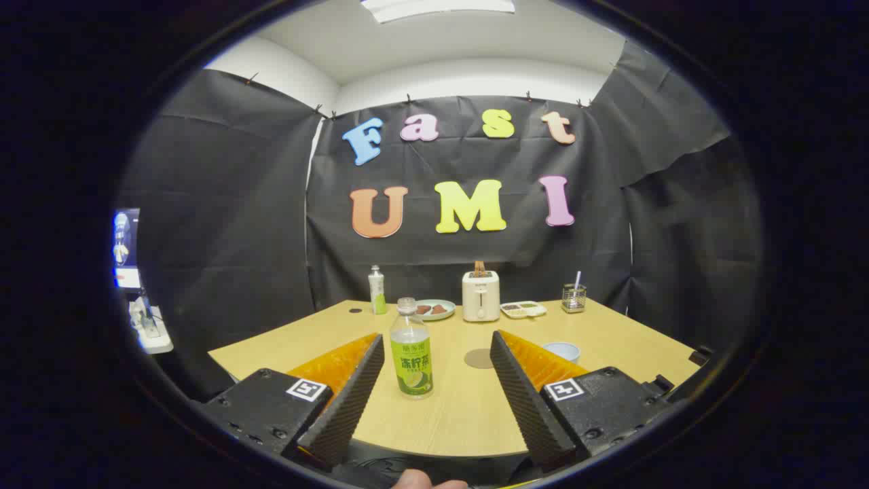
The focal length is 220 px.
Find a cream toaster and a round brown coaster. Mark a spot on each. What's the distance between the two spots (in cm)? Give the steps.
Cream toaster: pixel (481, 295), depth ≈ 67.6 cm
Round brown coaster: pixel (481, 358), depth ≈ 42.6 cm
Difference in the image plane ≈ 11.6 cm
Depth difference = 67.6 − 42.6 = 25.0 cm
Distance = √(difference in the image plane² + depth difference²) = √(11.6² + 25.0²) = 27.6 cm
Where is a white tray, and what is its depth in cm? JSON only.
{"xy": [523, 310], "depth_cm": 70.2}
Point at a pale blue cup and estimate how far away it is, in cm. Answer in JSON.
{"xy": [563, 350], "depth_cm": 29.3}
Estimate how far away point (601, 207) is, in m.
0.916
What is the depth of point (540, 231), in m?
0.971
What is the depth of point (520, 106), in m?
0.966
